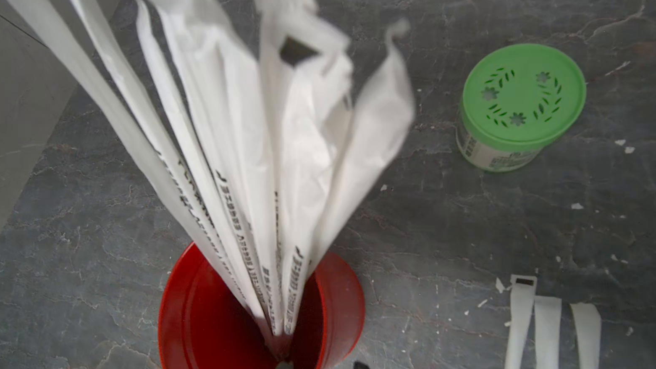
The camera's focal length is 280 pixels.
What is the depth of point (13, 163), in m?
0.44
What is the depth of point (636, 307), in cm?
18.2
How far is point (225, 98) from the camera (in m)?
0.06
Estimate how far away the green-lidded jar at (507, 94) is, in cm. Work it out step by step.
Actual size: about 6.9 cm
Opposite edges: (479, 61), (548, 144)
Size in pixels = sqrt((548 - 479)^2 + (144 - 61)^2) = 108 px
Depth = focal length * actual size / size in pixels = 280 * 6.9 / 108 = 17.9 cm
